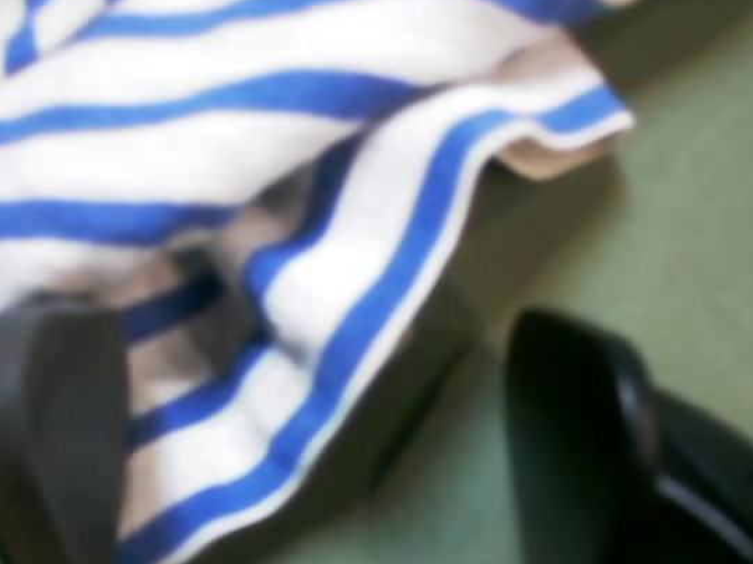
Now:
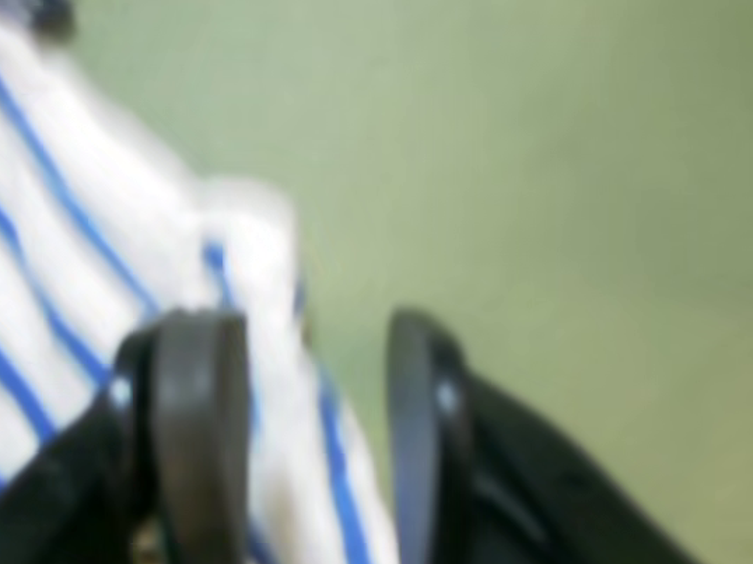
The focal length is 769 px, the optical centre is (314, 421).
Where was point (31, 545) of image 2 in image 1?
on the gripper
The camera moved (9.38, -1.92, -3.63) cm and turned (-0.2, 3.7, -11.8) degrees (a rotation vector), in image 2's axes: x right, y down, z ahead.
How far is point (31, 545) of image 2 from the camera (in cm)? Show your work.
Same point in image 1: it moves with the camera, so can't triangulate
Depth by eye ~ 7.3 cm
